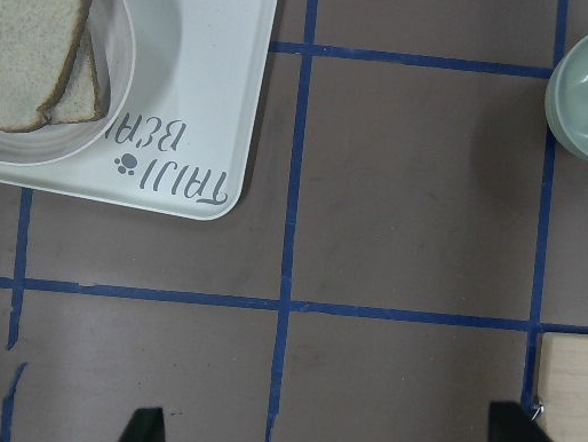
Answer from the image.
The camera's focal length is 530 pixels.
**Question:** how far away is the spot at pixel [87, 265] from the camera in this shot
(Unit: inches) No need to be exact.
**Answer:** 19 inches

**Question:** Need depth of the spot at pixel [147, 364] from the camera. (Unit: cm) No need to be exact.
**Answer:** 49 centimetres

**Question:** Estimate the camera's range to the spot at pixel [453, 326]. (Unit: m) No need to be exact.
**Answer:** 0.50 metres

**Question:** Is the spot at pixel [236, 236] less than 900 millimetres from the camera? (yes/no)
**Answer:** yes

